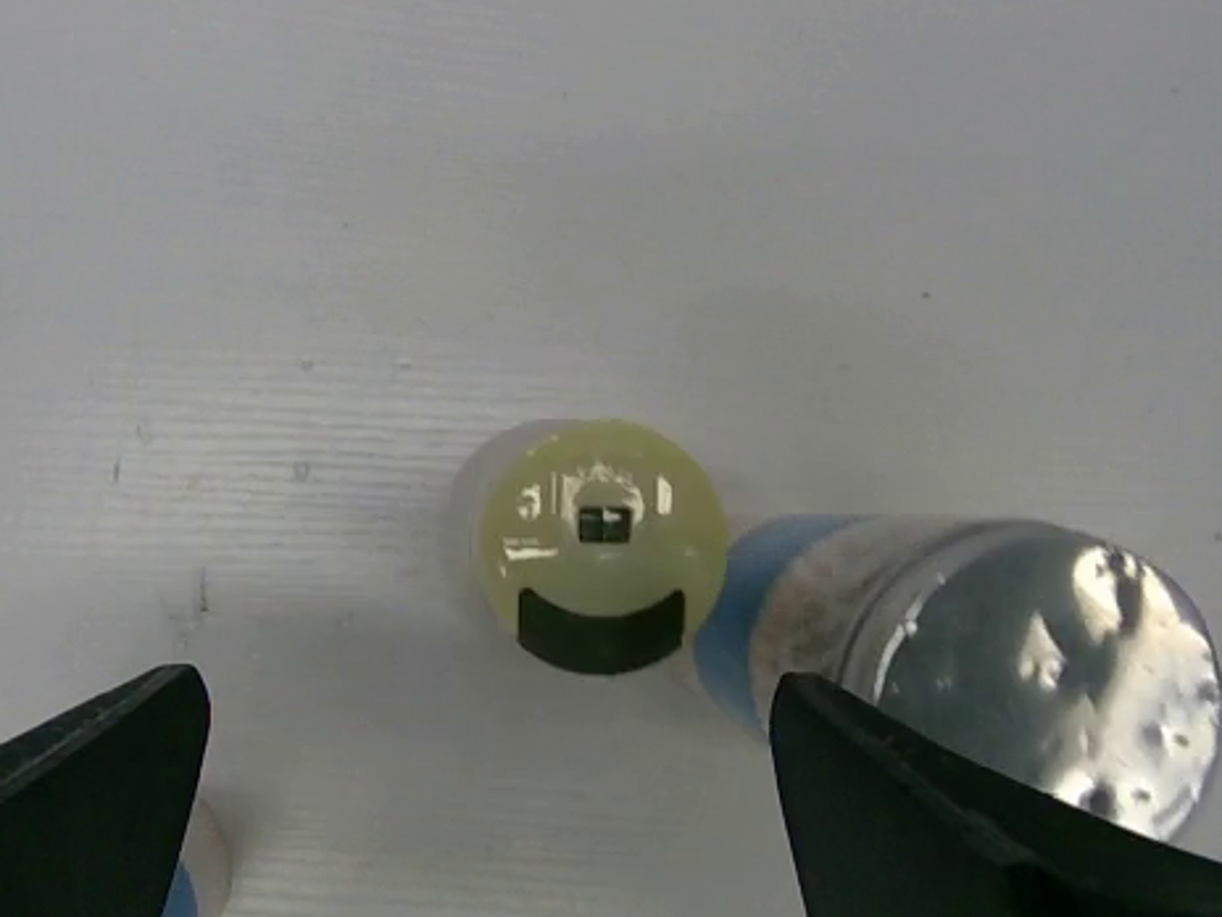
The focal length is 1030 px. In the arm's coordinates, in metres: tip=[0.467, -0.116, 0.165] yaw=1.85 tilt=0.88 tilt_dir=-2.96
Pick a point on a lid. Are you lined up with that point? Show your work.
Lid: at (604, 536)
Spot straight below the gripper: (448, 630)
Error right in the picture ≈ 0.024 m
Error up in the picture ≈ 0.023 m
Picture right, in the arm's axes = (cos(yaw), sin(yaw)) = (cos(1.85), sin(1.85)) = (-0.276, 0.961)
Picture up, in the arm's axes = (-sin(yaw), cos(yaw)) = (-0.961, -0.276)
Move = error right × picture right + error up × picture up = 0.024 × (-0.276, 0.961) + 0.023 × (-0.961, -0.276) = (-0.029, 0.017) m
Target = tip + move = (0.467, -0.116) + (-0.029, 0.017) = (0.438, -0.099) m
Distance to move = √((-0.029)² + 0.017²) = 0.034 m
Lined up (within 0.02 m)? 0.034 ≥ 0.02, so no
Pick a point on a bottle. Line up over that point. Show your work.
Bottle: at (1031, 646)
Spot straight below the gripper: (448, 630)
Error right in the picture ≈ 0.080 m
Error up in the picture ≈ 0.006 m
Picture right, in the arm's axes = (cos(yaw), sin(yaw)) = (cos(1.85), sin(1.85)) = (-0.276, 0.961)
Picture up, in the arm's axes = (-sin(yaw), cos(yaw)) = (-0.961, -0.276)
Move = error right × picture right + error up × picture up = 0.080 × (-0.276, 0.961) + 0.006 × (-0.961, -0.276) = (-0.028, 0.075) m
Target = tip + move = (0.467, -0.116) + (-0.028, 0.075) = (0.439, -0.041) m
Distance to move = √((-0.028)² + 0.075²) = 0.080 m
Lined up before the move (within 0.02 m)? 0.080 ≥ 0.02, so no
